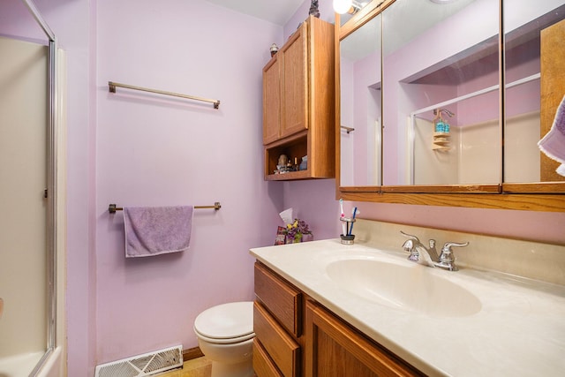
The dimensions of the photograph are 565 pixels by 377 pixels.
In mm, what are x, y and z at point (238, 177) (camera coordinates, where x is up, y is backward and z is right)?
(86, -1846, -329)

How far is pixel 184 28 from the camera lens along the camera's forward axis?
168cm

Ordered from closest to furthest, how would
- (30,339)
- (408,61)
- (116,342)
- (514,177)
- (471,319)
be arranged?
(471,319) < (514,177) < (408,61) < (30,339) < (116,342)

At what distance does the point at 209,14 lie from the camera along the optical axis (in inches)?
69.2

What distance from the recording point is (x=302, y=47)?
131 centimetres

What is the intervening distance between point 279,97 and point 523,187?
4.11ft

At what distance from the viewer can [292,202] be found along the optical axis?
189 centimetres

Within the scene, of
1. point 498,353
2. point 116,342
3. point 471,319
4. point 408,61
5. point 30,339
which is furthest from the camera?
point 116,342

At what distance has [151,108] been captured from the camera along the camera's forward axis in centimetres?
158

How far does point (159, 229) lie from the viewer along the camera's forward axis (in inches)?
60.4

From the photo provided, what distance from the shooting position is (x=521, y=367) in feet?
1.20

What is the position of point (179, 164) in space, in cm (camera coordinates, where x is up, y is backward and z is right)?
(16, -165, -69)

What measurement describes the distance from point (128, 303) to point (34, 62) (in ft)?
4.53

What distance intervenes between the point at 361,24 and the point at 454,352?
125cm

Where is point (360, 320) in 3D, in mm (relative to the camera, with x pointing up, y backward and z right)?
(-277, -515, 164)

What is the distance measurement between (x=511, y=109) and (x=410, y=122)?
309 mm

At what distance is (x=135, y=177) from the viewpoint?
5.04 feet

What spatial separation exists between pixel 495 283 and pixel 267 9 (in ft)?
6.82

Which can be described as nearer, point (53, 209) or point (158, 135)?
point (53, 209)

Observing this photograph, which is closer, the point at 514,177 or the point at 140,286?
the point at 514,177

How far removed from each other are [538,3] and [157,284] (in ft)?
6.78

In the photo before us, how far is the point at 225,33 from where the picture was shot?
1811 mm

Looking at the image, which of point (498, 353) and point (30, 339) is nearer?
point (498, 353)
